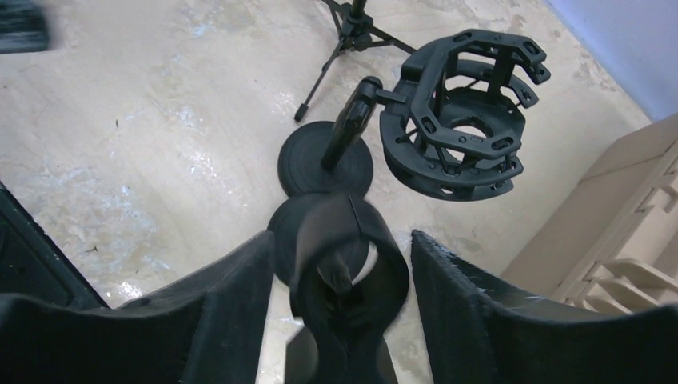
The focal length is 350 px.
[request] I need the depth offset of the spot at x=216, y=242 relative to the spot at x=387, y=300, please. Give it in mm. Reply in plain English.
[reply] Along the optical axis, the spot at x=216, y=242 is offset behind the spot at x=387, y=300 by 226 mm.
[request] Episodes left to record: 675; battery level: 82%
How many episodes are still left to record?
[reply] There are 675 episodes left to record.
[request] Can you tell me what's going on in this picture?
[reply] A camera looks down past dark gripper parts at a black open cage-like holder, round bases and tripod legs on a stained pale floor, with a beige plastic object at the right.
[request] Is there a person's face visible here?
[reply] No, there isn't.
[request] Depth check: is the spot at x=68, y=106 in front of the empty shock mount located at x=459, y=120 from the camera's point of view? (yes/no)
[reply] no
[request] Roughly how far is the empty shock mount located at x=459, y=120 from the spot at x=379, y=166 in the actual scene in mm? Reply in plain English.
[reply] Straight-line distance, the empty shock mount located at x=459, y=120 to the spot at x=379, y=166: 185 mm.
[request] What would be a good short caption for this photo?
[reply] Black stands on a worn floor
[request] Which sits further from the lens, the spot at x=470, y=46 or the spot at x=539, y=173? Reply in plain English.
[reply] Between the spot at x=539, y=173 and the spot at x=470, y=46, the object deeper in the scene is the spot at x=539, y=173.
